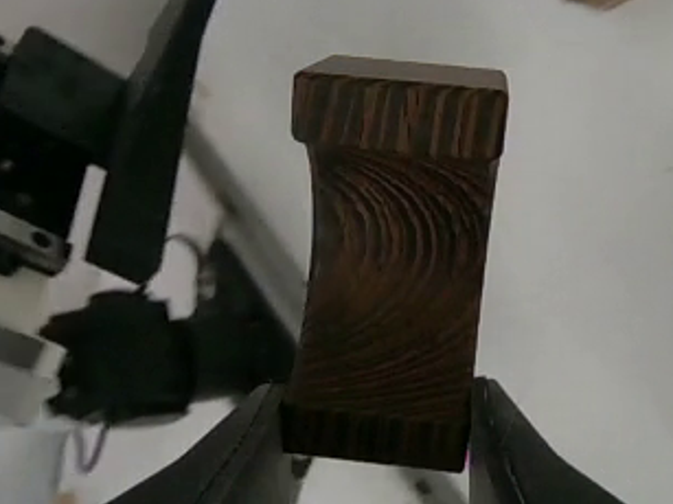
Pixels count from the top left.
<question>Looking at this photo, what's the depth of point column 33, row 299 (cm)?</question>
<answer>roughly 27.1 centimetres</answer>
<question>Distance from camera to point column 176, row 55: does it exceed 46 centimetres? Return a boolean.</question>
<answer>false</answer>
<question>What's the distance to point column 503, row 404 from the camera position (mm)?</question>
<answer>roughly 125 millimetres</answer>
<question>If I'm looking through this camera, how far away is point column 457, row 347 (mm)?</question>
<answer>roughly 136 millimetres</answer>
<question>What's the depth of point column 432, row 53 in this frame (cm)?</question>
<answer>roughly 47.1 centimetres</answer>
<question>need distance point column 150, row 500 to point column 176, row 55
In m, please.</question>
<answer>roughly 0.211 metres</answer>
